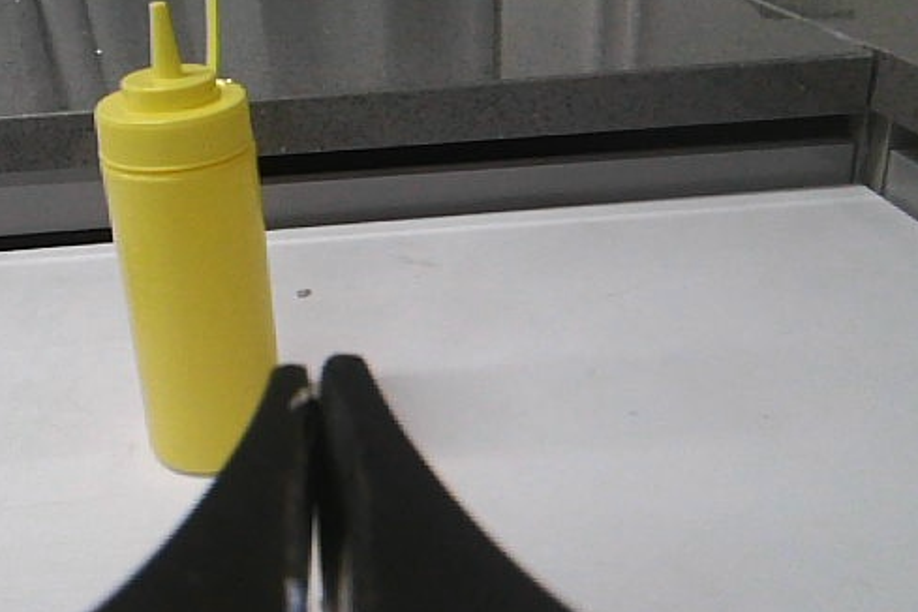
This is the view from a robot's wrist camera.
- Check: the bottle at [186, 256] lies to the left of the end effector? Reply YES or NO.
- YES.
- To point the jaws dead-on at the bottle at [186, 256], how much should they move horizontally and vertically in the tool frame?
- Left 5.2 cm, down 8.0 cm.
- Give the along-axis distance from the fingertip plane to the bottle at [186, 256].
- 22.0 cm.
